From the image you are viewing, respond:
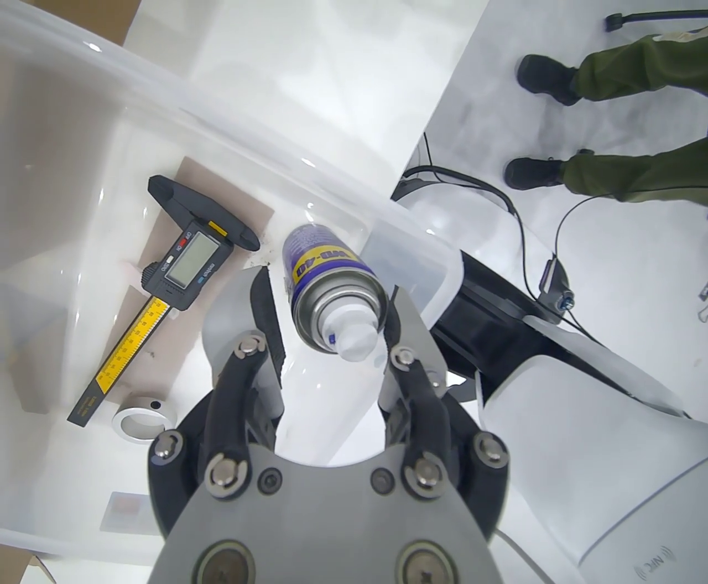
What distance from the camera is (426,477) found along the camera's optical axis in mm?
59

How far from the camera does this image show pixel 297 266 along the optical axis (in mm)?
126

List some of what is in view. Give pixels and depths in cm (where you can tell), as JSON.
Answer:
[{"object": "clear plastic bin", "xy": [220, 137]}, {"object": "metal ring", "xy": [143, 422]}, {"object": "digital caliper", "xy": [166, 287], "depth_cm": 17.3}]

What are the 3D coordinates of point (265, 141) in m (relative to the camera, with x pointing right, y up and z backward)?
(-0.044, 0.097, -0.165)

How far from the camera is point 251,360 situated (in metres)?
0.090

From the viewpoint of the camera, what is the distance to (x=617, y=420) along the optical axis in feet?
0.847

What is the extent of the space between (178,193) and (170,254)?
3.8 cm

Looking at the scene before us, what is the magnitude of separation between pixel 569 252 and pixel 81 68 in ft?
5.030

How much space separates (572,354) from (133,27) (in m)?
0.565

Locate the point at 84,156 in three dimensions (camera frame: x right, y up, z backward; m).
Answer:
(-0.149, 0.082, -0.146)

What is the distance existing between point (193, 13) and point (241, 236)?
0.124 m

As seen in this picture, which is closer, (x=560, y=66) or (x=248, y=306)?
(x=248, y=306)

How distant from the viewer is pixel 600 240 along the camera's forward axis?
1.120 m

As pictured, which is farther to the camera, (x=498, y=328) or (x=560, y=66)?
(x=560, y=66)

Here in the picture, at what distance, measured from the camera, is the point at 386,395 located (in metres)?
0.093

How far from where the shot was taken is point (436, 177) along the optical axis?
873 mm

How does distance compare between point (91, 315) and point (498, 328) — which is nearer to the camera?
point (91, 315)

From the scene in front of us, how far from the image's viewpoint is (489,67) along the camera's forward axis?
2.573 ft
